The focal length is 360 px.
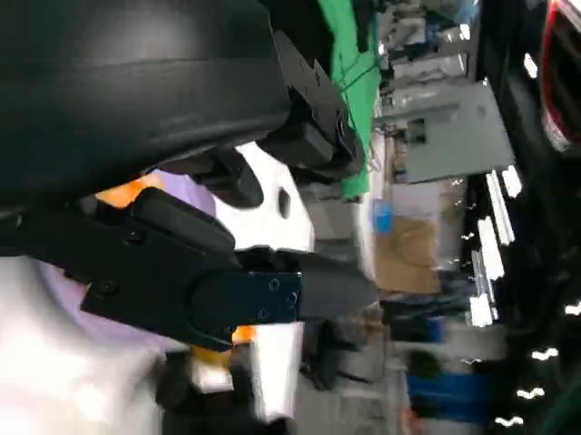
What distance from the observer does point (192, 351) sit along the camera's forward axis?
34.6 centimetres

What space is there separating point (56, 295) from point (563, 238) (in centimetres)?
410.0

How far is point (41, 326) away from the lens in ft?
0.748

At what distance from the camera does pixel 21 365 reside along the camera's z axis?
21.5 centimetres

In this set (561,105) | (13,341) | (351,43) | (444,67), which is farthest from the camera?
(444,67)

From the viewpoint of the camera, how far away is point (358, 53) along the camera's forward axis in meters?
1.002

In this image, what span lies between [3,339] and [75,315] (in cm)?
3.7

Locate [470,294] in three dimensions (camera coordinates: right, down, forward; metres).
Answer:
(0.861, 0.372, 1.747)

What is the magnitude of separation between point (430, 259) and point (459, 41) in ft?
18.555

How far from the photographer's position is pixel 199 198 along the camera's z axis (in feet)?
1.233

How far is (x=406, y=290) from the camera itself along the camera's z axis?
1.285 meters

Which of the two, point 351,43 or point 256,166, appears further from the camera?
point 351,43

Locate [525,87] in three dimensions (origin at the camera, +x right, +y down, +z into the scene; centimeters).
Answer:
(265.4, -152.9, 408.4)

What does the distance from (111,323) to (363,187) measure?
0.825m

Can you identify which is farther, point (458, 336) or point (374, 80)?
point (458, 336)

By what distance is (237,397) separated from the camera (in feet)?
1.008

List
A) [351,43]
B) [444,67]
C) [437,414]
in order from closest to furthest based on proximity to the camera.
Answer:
[351,43], [437,414], [444,67]

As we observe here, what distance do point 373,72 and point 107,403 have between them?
4.188 ft

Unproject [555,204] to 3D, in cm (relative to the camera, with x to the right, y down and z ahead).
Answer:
(254.0, -14.4, 345.9)

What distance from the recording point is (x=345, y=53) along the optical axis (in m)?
0.835

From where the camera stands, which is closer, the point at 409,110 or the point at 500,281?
the point at 409,110

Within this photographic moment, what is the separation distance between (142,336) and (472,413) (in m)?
5.026

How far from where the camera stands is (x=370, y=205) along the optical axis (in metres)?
1.342
